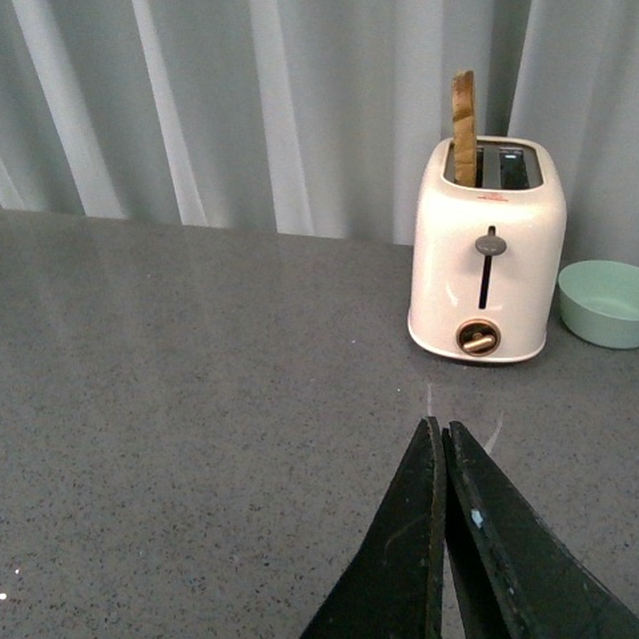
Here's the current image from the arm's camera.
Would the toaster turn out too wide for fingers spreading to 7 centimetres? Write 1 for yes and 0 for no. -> 1
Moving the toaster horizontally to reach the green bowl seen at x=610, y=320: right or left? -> Right
